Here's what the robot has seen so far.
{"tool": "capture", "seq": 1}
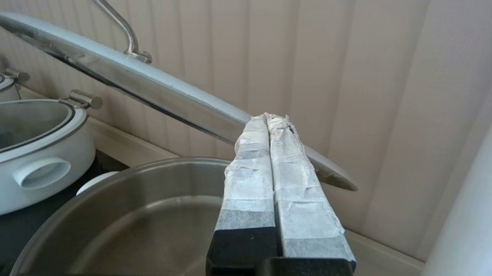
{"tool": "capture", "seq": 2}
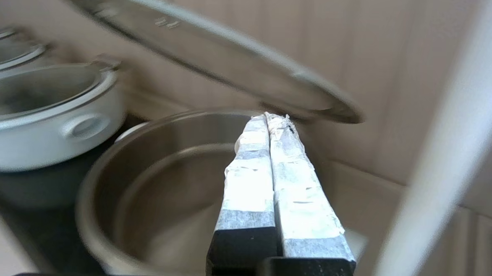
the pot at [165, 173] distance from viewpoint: 17.9in
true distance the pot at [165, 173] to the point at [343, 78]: 12.7in
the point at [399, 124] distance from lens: 15.4in
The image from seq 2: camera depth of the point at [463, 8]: 11.5in
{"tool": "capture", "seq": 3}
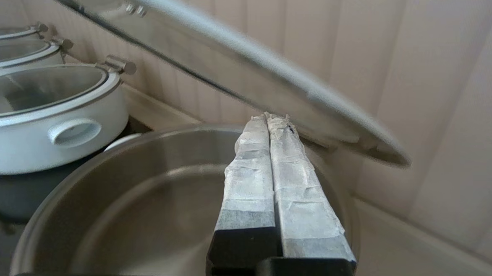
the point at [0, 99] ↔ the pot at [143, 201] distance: 16.0in
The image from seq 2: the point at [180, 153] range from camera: 18.9in
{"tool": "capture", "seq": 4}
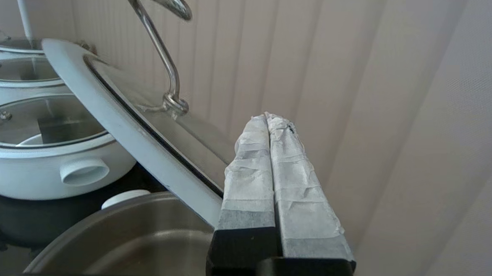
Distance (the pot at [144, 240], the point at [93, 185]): 7.7in
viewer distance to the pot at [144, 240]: 15.9in
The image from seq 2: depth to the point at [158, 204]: 16.4in
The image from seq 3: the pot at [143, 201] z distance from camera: 14.7in
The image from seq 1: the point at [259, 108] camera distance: 16.9in
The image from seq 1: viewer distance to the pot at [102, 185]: 14.7in
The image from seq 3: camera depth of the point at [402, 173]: 13.1in
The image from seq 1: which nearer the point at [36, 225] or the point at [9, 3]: the point at [36, 225]
